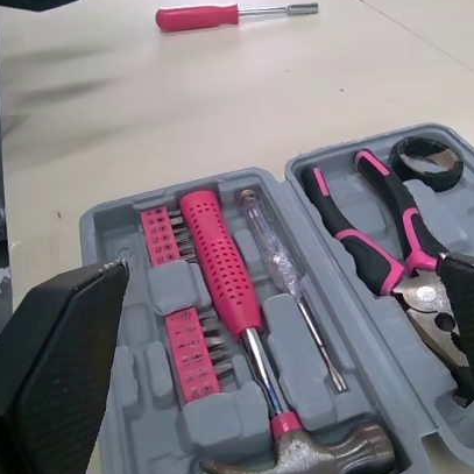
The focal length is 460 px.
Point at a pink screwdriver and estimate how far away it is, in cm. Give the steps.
Position in the image: (185, 18)
Opposite edges: (156, 20), (318, 9)
Apparent span = √((318 - 156)² + (20 - 9)²) = 162 px
Real span ≈ 17.4 cm
Distance from the camera = focal length × real span / apparent span = 460 × 17.4 / 162 = 49.4 cm
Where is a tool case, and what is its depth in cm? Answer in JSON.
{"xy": [157, 433], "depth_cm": 19.3}
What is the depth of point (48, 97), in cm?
41.2
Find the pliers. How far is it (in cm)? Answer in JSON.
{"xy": [421, 291], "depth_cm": 22.4}
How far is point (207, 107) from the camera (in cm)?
38.3
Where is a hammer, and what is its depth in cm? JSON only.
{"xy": [310, 471], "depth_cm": 17.6}
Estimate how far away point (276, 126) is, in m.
0.358
